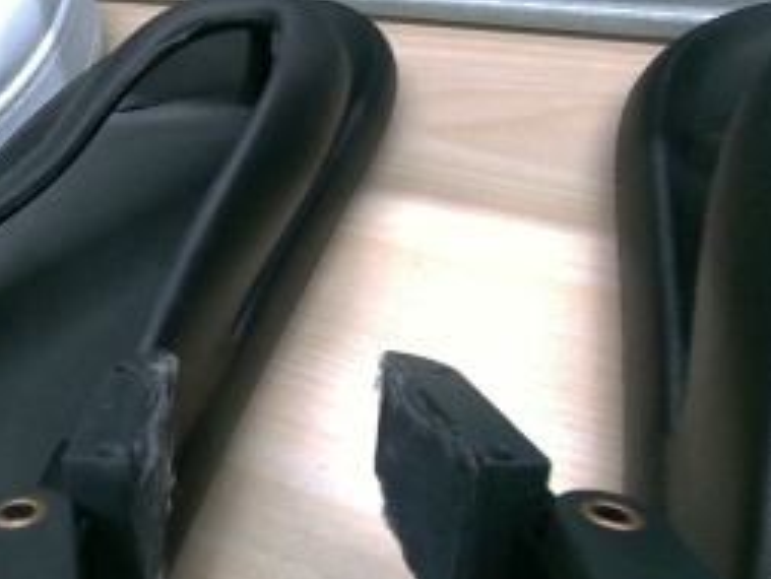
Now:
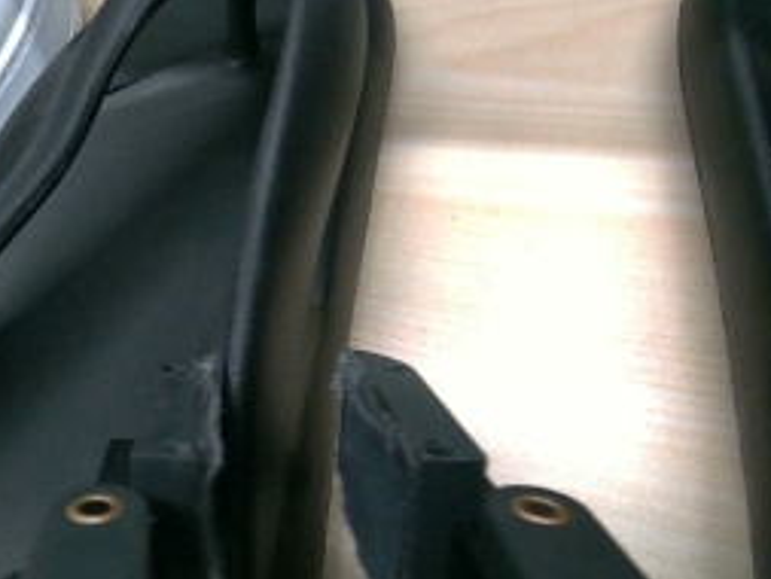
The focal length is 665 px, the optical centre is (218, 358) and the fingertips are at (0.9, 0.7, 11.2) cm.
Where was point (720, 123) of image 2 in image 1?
[638, 213]
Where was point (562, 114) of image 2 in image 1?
[517, 187]
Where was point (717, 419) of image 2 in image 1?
[612, 457]
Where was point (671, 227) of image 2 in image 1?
[595, 295]
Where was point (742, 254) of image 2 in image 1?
[644, 323]
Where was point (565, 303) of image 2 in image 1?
[500, 348]
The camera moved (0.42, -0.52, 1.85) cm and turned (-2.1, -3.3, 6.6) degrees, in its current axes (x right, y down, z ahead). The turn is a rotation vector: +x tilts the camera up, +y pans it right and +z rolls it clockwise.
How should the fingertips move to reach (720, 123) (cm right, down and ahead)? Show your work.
In image 1: (638, 213)
Lens distortion: small
Corrected for the turn = (638, 213) rotated by (2.1, 3.3, -6.6) degrees = (676, 129)
Parallax in x = 676 − 720 = -44 px
Pixels from centre = 676 − 218 = 458 px
Depth = (focal length × move right − pixels from centre × move ahead) / parallax = (665 × 0.42 − 458 × 1.85) / (-44) = (279.3 − 847.3) / (-44) = -568 / (-44) = 12.9 cm
Right of the camera ≈ 9.9 cm
Down from the camera ≈ -4.6 cm
From the fingertips = (right, down, depth) − fingertips = (9.9, -4.6, 12.9) − (0.9, 0.7, 11.2) = (9.0, -5.3, 1.7) cm
Between the fingers? no
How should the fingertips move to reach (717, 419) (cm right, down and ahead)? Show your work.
In image 1: (612, 457)
Lens distortion: small
Corrected for the turn = (612, 457) rotated by (2.1, 3.3, -6.6) degrees = (672, 386)
Parallax in x = 672 − 717 = -45 px
Pixels from centre = 672 − 218 = 454 px
Depth = (focal length × move right − pixels from centre × move ahead) / parallax = (665 × 0.42 − 454 × 1.85) / (-45) = (279.3 − 839.9) / (-45) = -560.6 / (-45) = 12.5 cm
Right of the camera = (x − centre x) × depth / focal length = (717 − 218) × 12.5 / 665 = 9.4 cm
Down from the camera = (y − centre y) × depth / focal length = (419 − 358) × 12.5 / 665 = 1.1 cm
From the fingertips = (right, down, depth) − fingertips = (9.4, 1.1, 12.5) − (0.9, 0.7, 11.2) = (8.5, 0.4, 1.3) cm
Between the fingers? no
